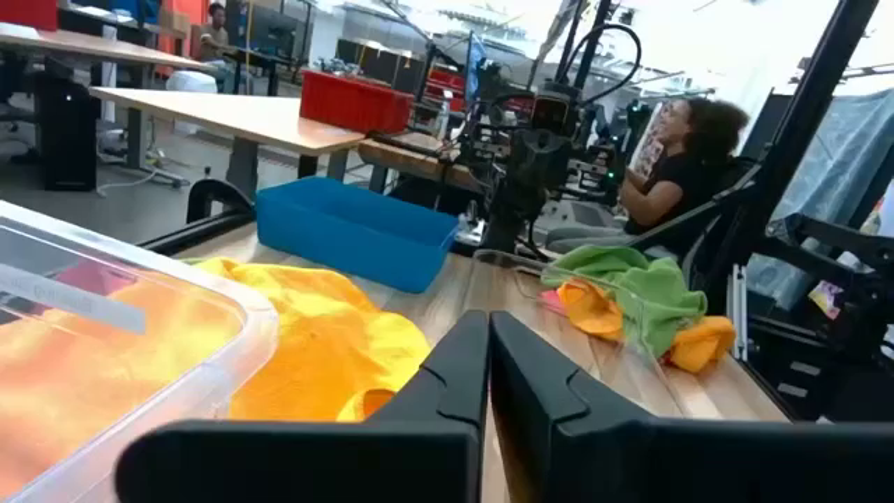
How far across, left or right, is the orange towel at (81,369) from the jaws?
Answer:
7.2 in left.
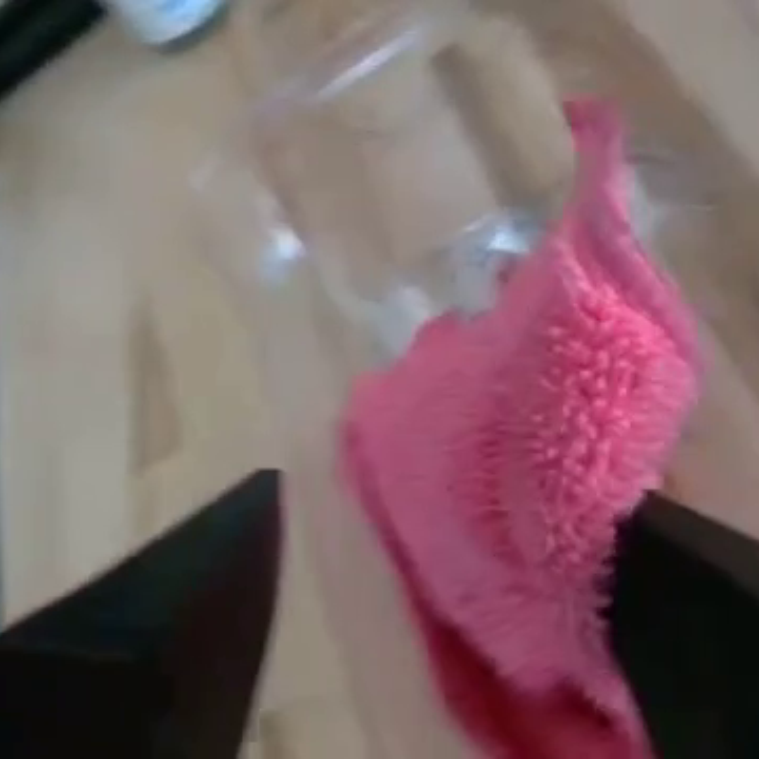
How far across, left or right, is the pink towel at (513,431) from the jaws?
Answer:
0.5 in right.
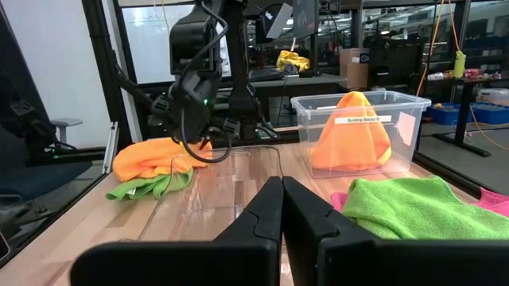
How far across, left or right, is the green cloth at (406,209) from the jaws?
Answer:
7.5 in right.
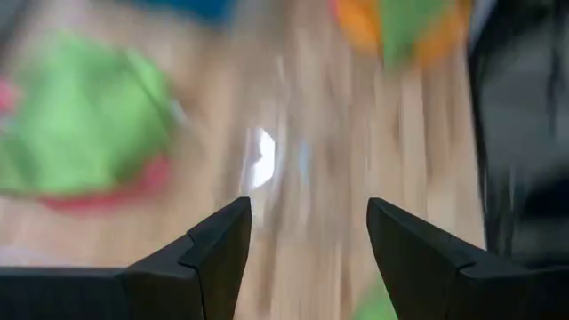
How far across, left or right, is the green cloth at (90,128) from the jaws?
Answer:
9.2 in left.
